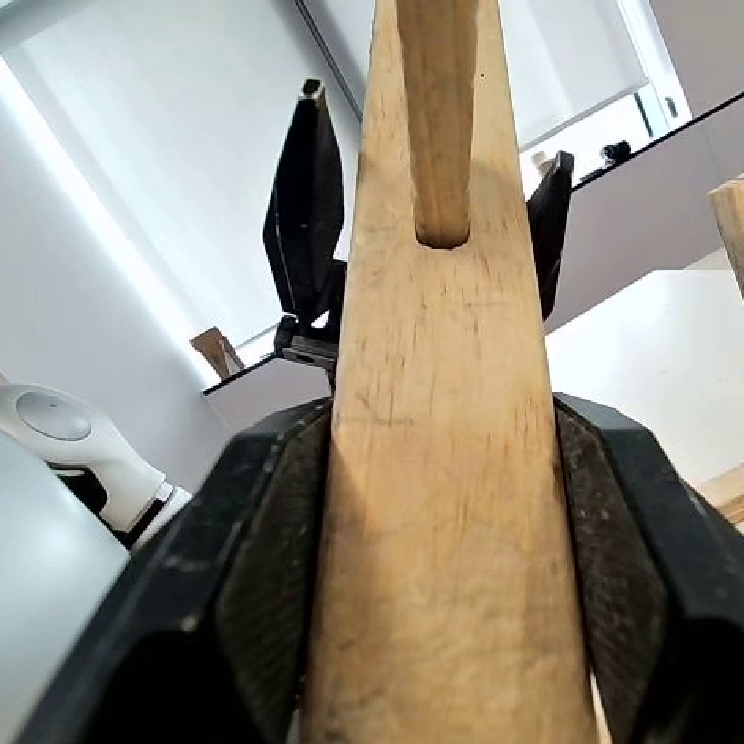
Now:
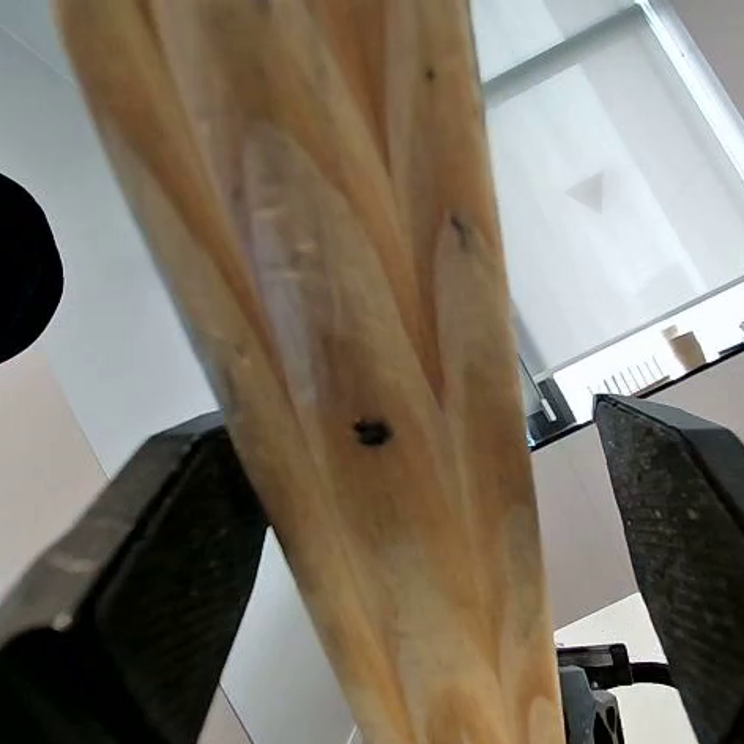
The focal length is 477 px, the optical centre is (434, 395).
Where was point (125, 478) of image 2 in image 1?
on the gripper
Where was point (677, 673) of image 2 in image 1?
on the gripper
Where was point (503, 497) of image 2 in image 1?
moved
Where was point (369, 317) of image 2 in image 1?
out of view
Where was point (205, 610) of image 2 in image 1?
on the gripper
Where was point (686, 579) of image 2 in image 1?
on the gripper
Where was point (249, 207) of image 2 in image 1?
out of view
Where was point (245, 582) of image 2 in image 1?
on the gripper
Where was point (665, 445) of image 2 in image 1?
on the gripper
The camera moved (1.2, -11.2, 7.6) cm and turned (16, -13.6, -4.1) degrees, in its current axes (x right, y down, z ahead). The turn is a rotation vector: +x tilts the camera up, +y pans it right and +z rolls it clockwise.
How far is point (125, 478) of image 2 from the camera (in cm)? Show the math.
Match in image 1: it moves with the camera, so can't triangulate
Depth ≈ 6.5 cm
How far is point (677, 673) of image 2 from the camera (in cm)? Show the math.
Match in image 1: it moves with the camera, so can't triangulate
Depth ≈ 7.4 cm
